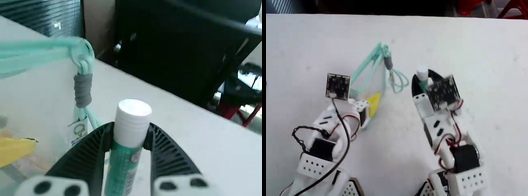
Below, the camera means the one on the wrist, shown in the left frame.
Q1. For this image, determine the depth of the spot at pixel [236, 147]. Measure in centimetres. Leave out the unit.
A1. 42.2

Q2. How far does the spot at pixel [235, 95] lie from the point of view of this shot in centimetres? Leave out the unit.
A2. 97.3

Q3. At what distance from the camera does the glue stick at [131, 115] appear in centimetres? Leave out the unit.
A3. 11.4

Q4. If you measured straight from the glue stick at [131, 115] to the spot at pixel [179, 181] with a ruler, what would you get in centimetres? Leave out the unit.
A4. 4.8

